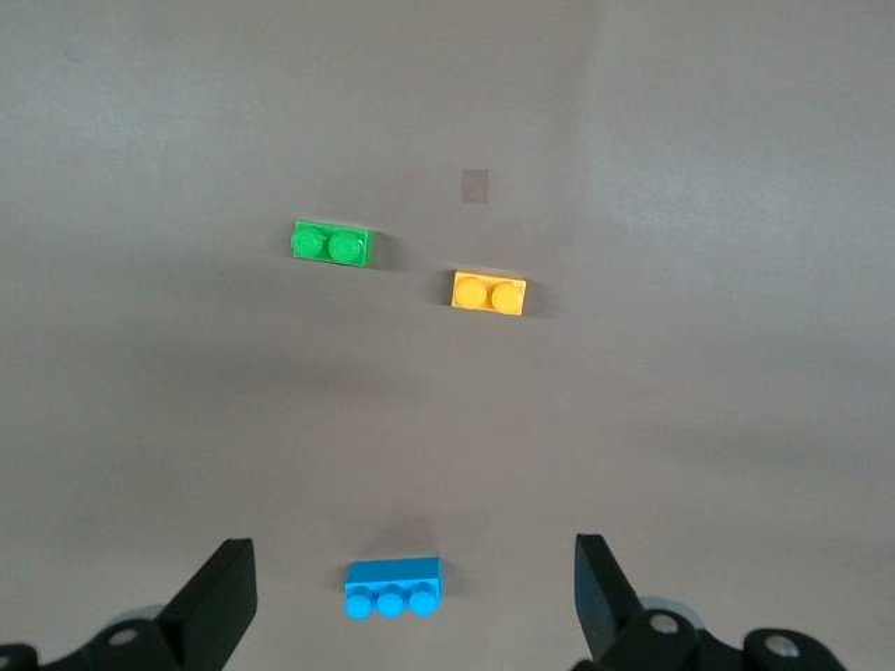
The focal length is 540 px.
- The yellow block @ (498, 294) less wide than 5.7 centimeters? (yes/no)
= Yes.
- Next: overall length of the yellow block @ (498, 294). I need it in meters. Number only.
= 0.061
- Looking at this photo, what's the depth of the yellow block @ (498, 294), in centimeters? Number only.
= 46.2
